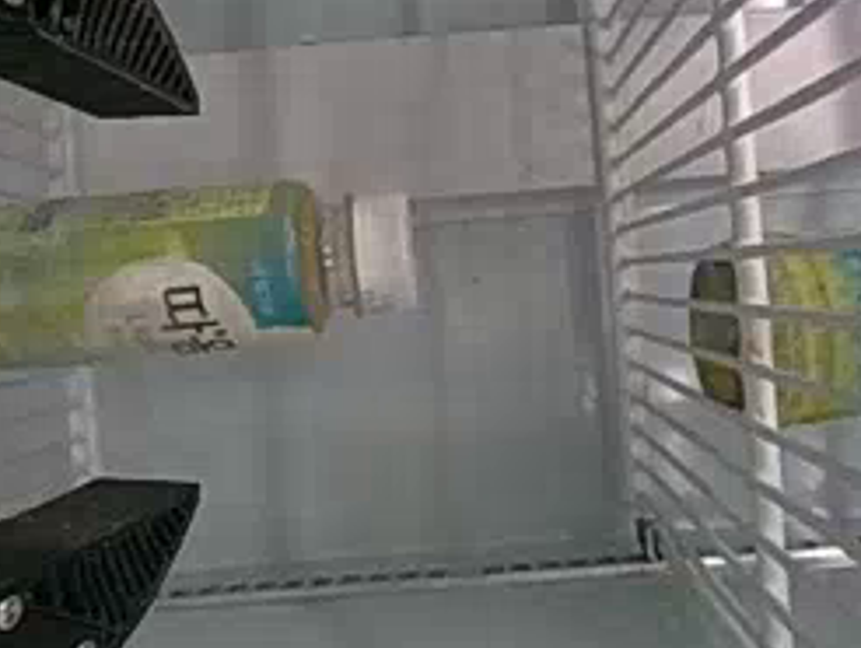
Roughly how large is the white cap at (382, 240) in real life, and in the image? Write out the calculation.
Actual size ≈ 3.7 cm
Edges: (379, 198), (389, 309)
Size in the image = √((389 - 379)² + (309 - 198)²) = 111 px
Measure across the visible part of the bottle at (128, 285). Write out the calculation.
Actual size ≈ 4.8 cm
Edges: (122, 197), (133, 347)
Size in the image = √((133 - 122)² + (347 - 197)²) = 150 px
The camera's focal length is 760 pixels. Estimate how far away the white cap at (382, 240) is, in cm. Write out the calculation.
Distance = focal length × actual size / size in the image = 760 × 3.7 / 111 = 25.3 cm
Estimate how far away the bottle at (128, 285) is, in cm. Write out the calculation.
Distance = focal length × actual size / size in the image = 760 × 4.8 / 150 = 24.3 cm
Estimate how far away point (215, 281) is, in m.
0.23
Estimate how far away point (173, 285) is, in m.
0.23
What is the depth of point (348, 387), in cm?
40.5
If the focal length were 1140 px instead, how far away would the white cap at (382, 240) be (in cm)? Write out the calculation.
Distance = focal length × actual size / size in the image = 1140 × 3.7 / 111 = 38.0 cm
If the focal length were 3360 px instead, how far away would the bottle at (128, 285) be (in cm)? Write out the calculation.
Distance = focal length × actual size / size in the image = 3360 × 4.8 / 150 = 107.5 cm
